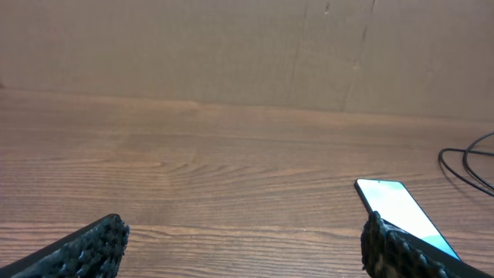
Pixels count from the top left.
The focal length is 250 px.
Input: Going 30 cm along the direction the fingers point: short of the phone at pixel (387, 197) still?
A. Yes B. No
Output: B
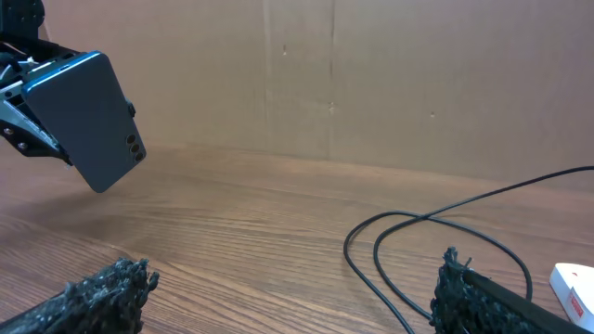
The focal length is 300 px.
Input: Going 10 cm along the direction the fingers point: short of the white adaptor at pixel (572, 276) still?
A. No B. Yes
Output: B
